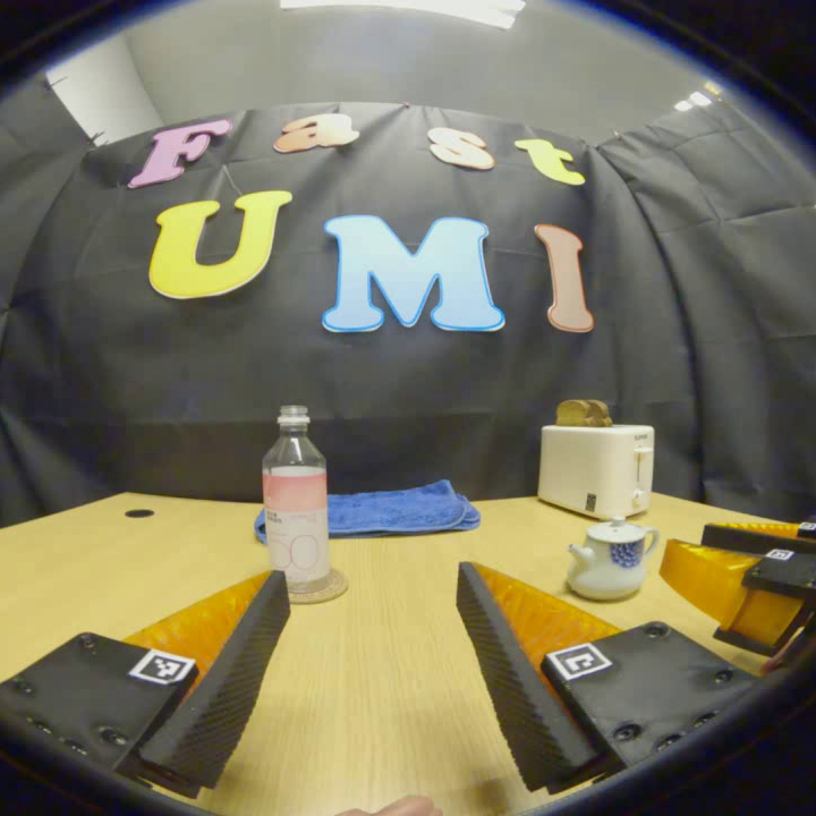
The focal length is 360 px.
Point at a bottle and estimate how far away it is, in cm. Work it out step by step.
Position in the image: (294, 466)
Endpoints: (263, 501), (326, 498)
Size in pixels = √((326 - 263)² + (501 - 498)²) = 63 px
Physical size ≈ 6.3 cm
Depth = focal length × physical size / size in pixels = 360 × 6.3 / 63 = 36.0 cm
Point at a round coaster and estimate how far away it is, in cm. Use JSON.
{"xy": [333, 587], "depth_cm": 35.2}
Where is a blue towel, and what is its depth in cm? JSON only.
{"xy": [430, 508], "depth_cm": 58.9}
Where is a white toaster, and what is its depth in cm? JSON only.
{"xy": [595, 462], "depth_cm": 50.9}
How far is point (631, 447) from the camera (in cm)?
46.7
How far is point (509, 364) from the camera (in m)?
0.730
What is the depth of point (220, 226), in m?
0.726
